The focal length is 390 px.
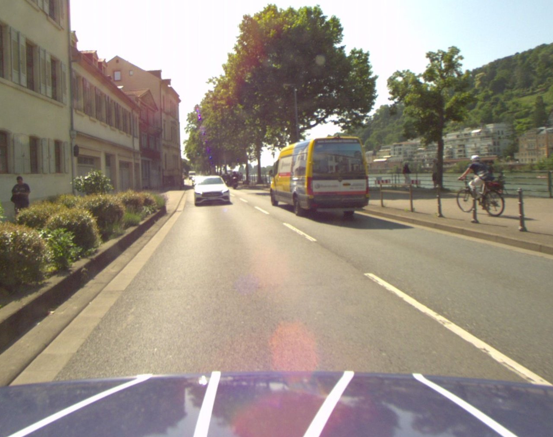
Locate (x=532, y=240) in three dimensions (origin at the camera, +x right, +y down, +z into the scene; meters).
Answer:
(5.07, 0.38, 8.99)

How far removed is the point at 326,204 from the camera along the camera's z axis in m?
12.1

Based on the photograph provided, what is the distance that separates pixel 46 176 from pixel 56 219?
953cm

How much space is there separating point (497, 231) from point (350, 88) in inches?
946

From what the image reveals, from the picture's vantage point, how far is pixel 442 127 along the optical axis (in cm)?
2273

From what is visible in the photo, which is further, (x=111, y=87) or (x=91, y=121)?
(x=111, y=87)

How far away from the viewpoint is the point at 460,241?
984cm

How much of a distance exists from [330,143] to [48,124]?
38.4ft

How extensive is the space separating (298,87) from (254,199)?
9131 millimetres

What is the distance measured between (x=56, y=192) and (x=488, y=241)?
15.5 m

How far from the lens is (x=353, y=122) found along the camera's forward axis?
96.2ft

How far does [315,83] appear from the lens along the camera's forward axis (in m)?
29.7

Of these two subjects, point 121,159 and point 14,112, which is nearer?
point 14,112

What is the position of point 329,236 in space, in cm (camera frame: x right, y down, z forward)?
(124, 40, 1032)

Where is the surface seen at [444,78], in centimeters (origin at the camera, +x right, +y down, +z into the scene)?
(923, -795, 2305)

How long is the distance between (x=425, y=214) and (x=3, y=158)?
14329 mm

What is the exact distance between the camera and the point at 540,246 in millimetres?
8261

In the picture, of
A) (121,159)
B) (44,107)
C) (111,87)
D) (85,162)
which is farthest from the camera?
(121,159)

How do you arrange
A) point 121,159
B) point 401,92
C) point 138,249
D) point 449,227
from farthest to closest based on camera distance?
point 121,159 → point 401,92 → point 449,227 → point 138,249

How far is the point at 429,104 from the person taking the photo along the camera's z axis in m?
21.2

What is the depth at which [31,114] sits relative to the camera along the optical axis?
13608mm

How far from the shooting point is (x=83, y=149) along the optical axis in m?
18.9
